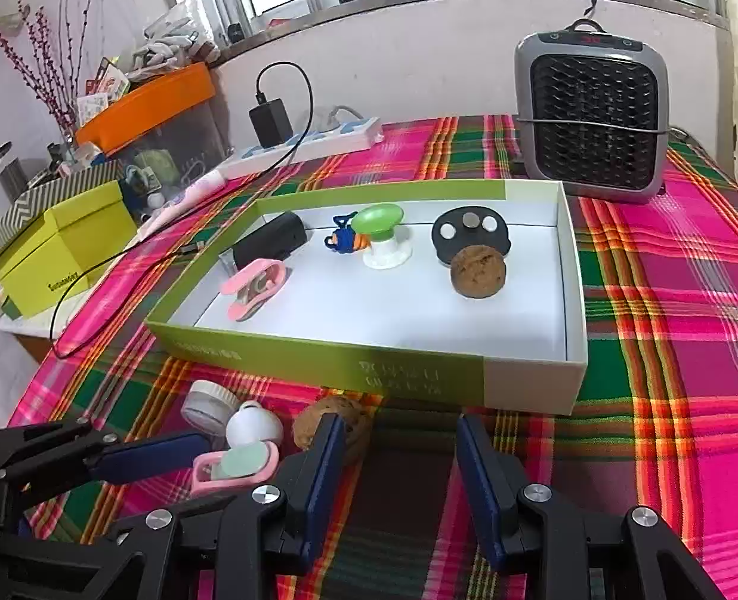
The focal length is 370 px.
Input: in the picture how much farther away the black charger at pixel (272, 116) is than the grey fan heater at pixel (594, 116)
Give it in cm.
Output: 26.0 cm
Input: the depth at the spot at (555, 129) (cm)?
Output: 21.6 cm
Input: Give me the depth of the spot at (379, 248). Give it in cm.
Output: 22.7 cm
